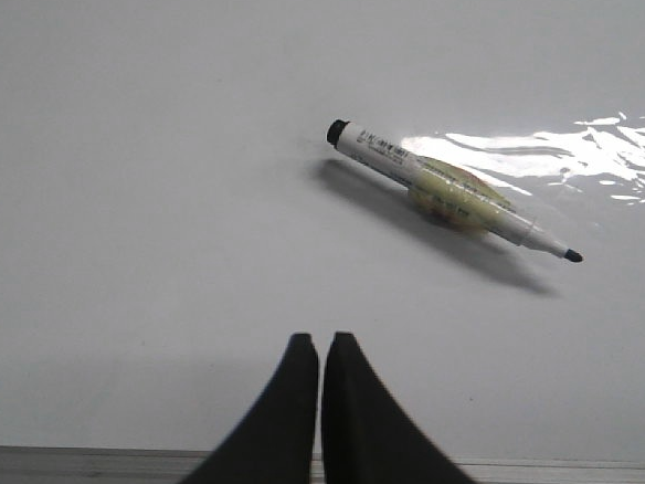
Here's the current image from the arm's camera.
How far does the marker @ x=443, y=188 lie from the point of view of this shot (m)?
0.253 m.
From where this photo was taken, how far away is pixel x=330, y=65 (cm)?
30.9 cm.
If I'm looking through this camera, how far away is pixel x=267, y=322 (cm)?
25.9 cm.
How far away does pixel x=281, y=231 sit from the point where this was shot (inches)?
10.8 in.
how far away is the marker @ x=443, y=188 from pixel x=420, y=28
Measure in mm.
119 mm.
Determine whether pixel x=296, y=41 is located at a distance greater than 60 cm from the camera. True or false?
False.
